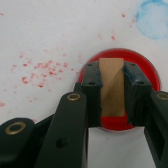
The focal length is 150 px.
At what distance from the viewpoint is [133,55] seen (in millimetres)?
141

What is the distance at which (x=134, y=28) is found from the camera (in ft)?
0.528

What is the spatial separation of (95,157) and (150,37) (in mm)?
135

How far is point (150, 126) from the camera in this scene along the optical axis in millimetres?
77

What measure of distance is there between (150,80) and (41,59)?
0.383ft

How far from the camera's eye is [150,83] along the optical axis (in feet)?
0.257

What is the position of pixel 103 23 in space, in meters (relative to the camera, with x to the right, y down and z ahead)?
(0.022, -0.068, 0.168)

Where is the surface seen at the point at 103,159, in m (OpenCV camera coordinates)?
(0.018, 0.071, 0.141)

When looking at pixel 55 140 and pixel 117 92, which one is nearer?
pixel 55 140

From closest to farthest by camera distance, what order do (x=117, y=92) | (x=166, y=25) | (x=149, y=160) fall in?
(x=117, y=92) → (x=149, y=160) → (x=166, y=25)

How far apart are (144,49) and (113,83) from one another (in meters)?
0.080

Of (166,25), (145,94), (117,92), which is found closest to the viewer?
(145,94)

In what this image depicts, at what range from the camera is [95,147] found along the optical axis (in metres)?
0.145

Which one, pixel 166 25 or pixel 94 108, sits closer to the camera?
pixel 94 108

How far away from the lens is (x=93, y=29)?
169 mm

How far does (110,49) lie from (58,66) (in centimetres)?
5.9

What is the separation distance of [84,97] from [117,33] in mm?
111

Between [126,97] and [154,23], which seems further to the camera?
[154,23]

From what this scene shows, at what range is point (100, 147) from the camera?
0.472ft

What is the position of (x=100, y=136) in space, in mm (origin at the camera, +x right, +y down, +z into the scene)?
(16, 50, 146)

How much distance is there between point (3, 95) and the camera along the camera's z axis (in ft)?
0.563

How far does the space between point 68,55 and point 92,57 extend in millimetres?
33

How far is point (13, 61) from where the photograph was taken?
0.583ft
